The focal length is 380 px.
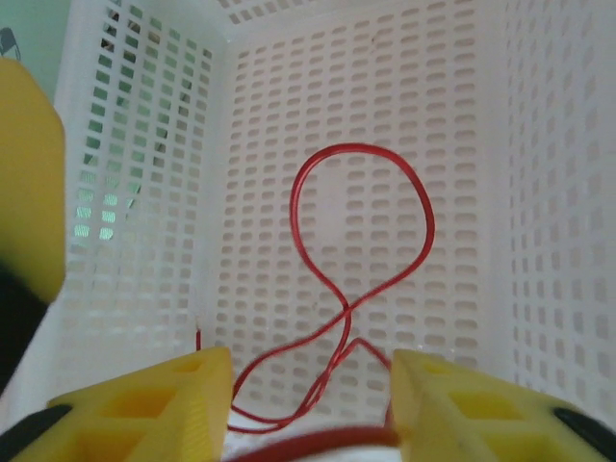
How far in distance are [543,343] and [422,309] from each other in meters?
0.071

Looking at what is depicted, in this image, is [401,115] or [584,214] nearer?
[584,214]

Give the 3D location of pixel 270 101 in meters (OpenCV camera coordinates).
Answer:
(-0.025, -0.093, 0.270)

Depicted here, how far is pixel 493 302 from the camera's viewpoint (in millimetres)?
188

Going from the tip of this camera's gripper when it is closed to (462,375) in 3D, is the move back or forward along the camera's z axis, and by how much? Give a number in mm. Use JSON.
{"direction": "back", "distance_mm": 18}

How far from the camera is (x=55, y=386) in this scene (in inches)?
7.80

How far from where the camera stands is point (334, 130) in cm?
24.5

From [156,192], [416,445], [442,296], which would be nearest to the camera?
[416,445]

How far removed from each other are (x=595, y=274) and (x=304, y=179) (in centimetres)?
17.1

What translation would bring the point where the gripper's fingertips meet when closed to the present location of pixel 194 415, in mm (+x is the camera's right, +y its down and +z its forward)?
(-21, -1, -27)

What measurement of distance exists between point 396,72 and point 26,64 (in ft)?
0.871

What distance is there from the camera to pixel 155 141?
24.8 centimetres

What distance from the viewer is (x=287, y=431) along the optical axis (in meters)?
0.230

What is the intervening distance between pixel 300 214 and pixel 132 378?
18.1 cm

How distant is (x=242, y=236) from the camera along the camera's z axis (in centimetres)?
26.5

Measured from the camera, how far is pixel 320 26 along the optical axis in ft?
0.855

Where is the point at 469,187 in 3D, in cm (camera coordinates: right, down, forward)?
(8.8, -2.4, 20.4)

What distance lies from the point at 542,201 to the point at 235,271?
0.616 ft

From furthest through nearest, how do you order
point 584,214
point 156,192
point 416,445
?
1. point 156,192
2. point 584,214
3. point 416,445

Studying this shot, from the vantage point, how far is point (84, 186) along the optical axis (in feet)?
0.701

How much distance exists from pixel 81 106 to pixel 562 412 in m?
0.250

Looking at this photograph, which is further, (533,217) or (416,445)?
(533,217)

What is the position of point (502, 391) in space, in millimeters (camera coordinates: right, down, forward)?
(37, 30, 70)

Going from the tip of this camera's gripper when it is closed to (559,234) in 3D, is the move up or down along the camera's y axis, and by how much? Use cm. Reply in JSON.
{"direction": "up", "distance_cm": 3.2}

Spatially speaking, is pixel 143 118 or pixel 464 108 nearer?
pixel 464 108

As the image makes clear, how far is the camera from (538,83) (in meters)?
0.153

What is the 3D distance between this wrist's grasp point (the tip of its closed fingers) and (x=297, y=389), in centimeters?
15.1
